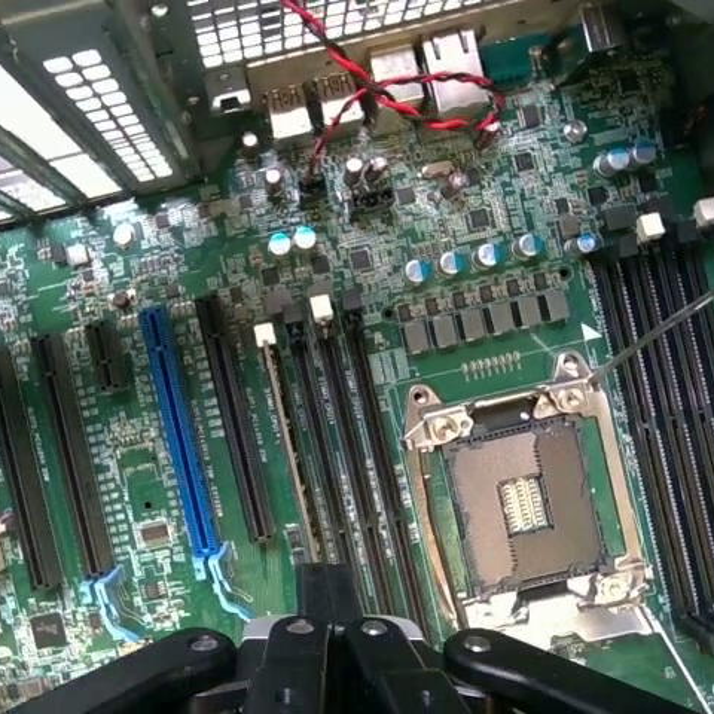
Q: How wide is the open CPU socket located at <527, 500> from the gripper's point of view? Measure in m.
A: 0.077
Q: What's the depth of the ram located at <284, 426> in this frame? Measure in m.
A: 0.213
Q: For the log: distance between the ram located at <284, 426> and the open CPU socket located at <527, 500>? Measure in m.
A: 0.094
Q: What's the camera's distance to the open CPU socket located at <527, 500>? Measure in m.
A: 0.215
